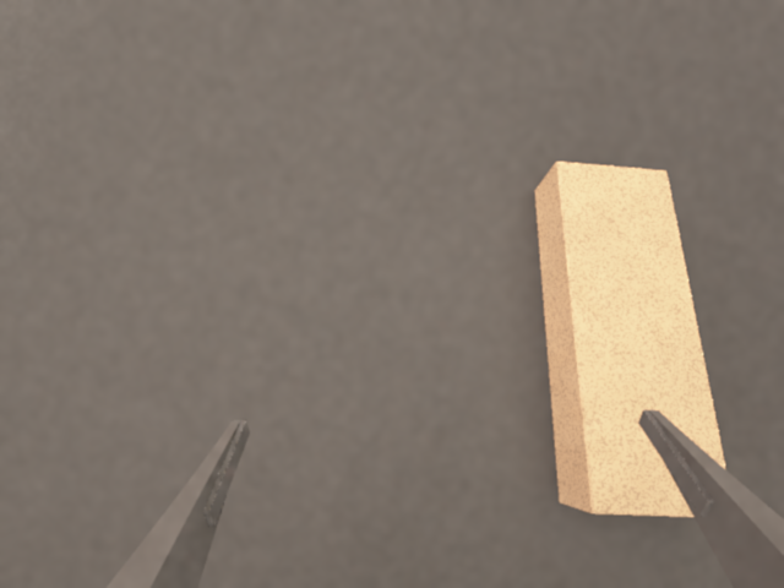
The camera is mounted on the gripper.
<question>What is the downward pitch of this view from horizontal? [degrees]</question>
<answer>71°.</answer>
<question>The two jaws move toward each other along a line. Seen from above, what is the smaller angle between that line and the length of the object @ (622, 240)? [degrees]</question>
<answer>86°.</answer>
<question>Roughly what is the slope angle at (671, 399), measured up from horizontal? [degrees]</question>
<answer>0°.</answer>
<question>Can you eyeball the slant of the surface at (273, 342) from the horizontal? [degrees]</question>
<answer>0°.</answer>
